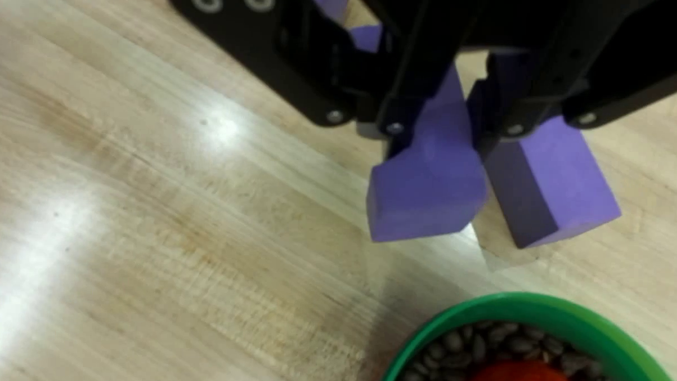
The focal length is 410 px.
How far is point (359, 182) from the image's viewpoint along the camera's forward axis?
0.245 metres

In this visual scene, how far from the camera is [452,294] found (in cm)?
22.8

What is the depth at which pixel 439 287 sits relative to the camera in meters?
0.228

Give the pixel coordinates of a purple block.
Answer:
(426, 201)

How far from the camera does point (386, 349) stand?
216 mm
